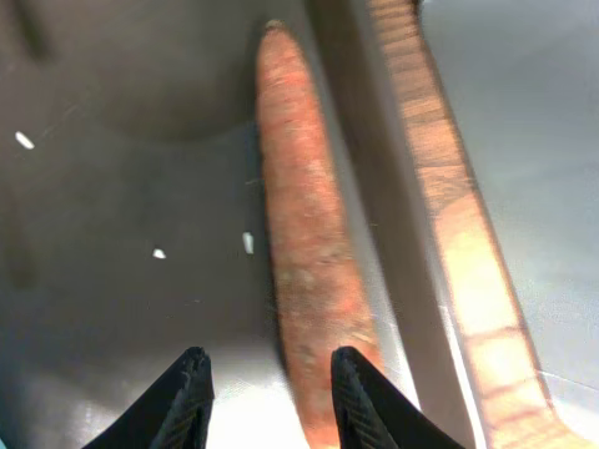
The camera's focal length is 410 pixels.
Question: Where along the depth axis is the point at 20,262, counting from the camera? Use a full sentence.
Answer: Looking through the camera, the point at 20,262 is about 4.5 inches away.

Question: Check: the point at 205,121 nearer than 3.4 inches to camera? Answer yes or no.
Answer: No.

Question: depth from camera for the point at 459,327
Use a full sentence.
Answer: Looking through the camera, the point at 459,327 is about 5.1 inches away.

Question: From the camera, how far is the point at 448,343? Use a full sentence.
Answer: Seen from the camera, the point at 448,343 lies at a depth of 5.1 inches.

Question: How far do you reckon the point at 20,262 is from the point at 175,212? Use a full sentence.
Answer: Measured point to point, the point at 20,262 and the point at 175,212 are 1.9 inches apart.

Question: How far into the scene is the point at 175,212, counting from the camera? Use a full sentence.
Answer: Measured from the camera, the point at 175,212 is 4.8 inches away.

Question: What is the depth value of the point at 483,125? Use a full sentence.
Answer: Measured from the camera, the point at 483,125 is 5.3 inches away.

Question: What depth would a depth sensor at the camera report for the point at 251,299? Use a full sentence.
Answer: The distance between the lens and the point at 251,299 is 5.0 inches.

